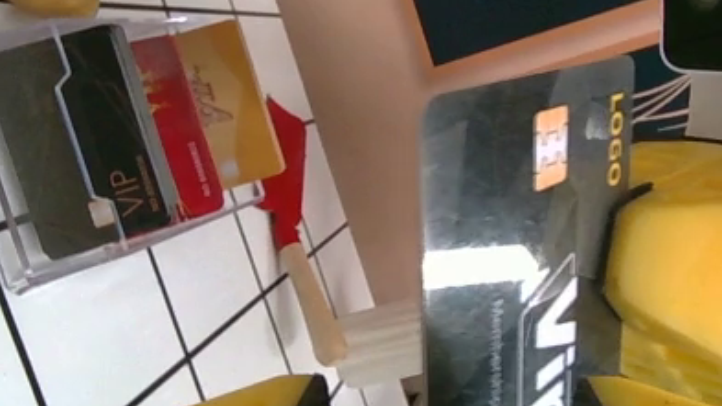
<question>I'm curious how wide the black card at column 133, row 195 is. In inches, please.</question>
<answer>2.3 in</answer>
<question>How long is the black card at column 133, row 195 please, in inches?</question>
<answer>3.4 in</answer>
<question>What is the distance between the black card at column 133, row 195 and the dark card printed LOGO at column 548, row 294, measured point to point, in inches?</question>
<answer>10.0 in</answer>
